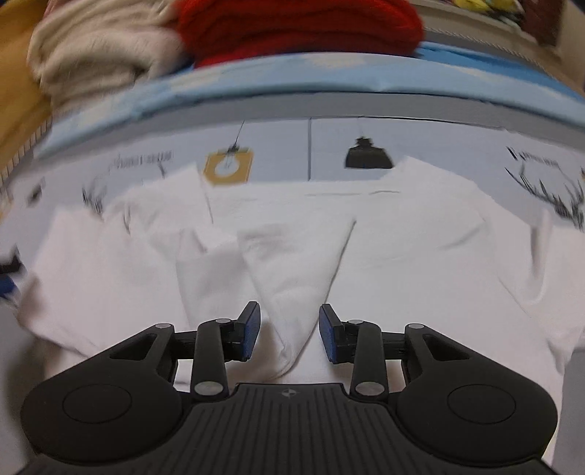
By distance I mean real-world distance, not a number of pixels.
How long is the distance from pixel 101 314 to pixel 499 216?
41.8cm

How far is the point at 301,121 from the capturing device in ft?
1.168

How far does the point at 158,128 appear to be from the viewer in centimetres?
40.7

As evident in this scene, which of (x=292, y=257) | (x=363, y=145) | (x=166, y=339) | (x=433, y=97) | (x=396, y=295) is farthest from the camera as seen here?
(x=433, y=97)

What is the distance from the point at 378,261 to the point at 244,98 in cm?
37.0

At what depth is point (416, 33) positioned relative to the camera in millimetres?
439

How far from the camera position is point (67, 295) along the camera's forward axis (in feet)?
0.755

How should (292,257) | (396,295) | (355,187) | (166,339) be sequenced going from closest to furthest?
(166,339)
(396,295)
(292,257)
(355,187)

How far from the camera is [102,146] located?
416 mm

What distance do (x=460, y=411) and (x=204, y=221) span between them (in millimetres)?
256

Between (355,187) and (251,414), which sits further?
(355,187)

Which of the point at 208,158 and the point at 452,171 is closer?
the point at 452,171

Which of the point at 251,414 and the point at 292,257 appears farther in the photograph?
the point at 292,257

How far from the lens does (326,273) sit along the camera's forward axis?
21.5 cm

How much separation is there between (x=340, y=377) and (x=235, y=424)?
0.139 meters

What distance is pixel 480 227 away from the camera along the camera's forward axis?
0.736 feet

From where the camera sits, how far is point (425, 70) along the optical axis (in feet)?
1.369

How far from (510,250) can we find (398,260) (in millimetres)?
126

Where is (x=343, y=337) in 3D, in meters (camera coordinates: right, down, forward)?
(0.020, 0.035, 0.098)

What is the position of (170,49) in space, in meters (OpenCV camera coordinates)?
(-0.291, -0.475, 0.493)

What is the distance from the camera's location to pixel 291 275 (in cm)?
21.3

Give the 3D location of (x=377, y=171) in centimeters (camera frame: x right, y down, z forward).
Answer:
(9.6, -8.1, 28.2)

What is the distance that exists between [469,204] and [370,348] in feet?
0.801
